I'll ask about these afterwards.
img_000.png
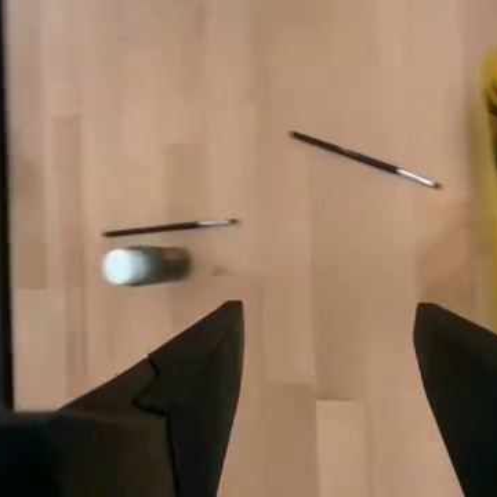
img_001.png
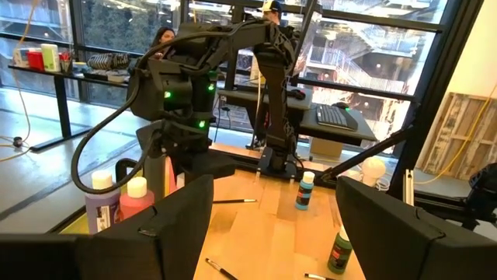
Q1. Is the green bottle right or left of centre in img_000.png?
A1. left

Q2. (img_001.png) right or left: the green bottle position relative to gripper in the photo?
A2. right

